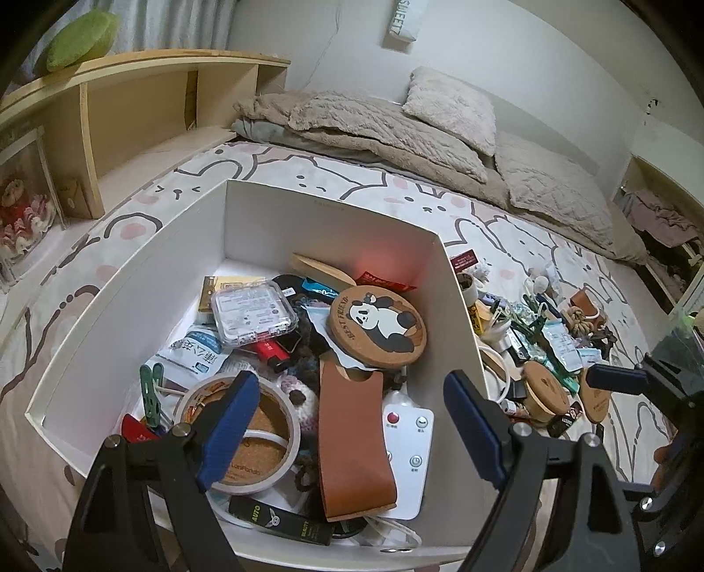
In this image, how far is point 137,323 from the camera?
168mm

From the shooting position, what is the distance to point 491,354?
320 mm

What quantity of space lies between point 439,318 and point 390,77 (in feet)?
3.858

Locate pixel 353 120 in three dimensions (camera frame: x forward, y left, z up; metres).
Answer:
(0.686, -0.013, 0.550)

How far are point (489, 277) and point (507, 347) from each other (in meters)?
0.181

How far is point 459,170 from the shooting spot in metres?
0.759

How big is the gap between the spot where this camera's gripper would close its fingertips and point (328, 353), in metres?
0.096

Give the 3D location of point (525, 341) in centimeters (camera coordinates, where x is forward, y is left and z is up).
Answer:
(34.9, -27.1, -6.0)

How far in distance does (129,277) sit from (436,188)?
0.775 metres

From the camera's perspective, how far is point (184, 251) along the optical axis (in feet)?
0.738

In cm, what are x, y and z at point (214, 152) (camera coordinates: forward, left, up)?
(57.8, 36.2, 40.0)

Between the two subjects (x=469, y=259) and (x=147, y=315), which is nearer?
(x=147, y=315)

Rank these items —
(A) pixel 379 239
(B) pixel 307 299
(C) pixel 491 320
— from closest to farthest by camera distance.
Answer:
1. (B) pixel 307 299
2. (A) pixel 379 239
3. (C) pixel 491 320

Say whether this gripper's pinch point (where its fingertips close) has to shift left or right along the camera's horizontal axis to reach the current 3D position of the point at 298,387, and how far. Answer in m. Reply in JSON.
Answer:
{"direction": "left", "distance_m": 0.039}

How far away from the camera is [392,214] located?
0.554 metres

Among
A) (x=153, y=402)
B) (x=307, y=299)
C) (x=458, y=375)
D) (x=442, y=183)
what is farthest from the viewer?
(x=442, y=183)

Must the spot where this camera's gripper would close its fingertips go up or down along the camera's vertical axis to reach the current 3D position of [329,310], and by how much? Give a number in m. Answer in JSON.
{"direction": "up", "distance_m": 0.027}

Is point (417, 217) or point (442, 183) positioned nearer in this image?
point (417, 217)

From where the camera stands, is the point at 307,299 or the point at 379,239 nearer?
the point at 307,299

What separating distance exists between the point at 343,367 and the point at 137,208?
1.485ft

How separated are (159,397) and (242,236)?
222 millimetres

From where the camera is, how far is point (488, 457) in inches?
2.60

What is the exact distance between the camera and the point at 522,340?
0.350 metres

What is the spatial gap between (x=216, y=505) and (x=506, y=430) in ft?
0.636

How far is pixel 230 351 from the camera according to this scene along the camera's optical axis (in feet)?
0.728

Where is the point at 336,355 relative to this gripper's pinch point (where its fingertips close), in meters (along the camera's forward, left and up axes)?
(0.089, 0.010, -0.009)

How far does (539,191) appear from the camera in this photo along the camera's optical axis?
2.479 feet
